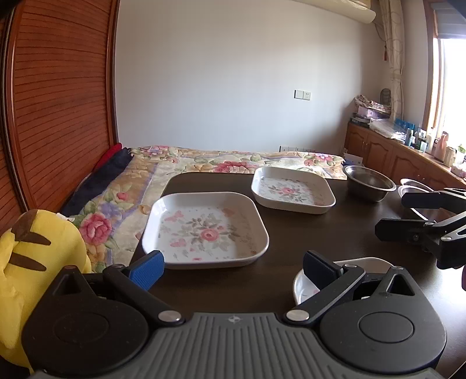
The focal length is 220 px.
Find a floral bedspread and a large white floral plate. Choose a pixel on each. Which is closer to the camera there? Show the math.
Floral bedspread: at (110, 224), depth ≈ 61.5 cm
Large white floral plate: at (198, 229), depth ≈ 28.1 cm
Compare the depths: 28.1 < 61.5
Answer: large white floral plate
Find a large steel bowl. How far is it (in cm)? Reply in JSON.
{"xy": [367, 186], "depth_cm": 36.5}
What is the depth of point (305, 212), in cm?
33.6
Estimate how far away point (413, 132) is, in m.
1.374
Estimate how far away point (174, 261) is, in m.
0.230
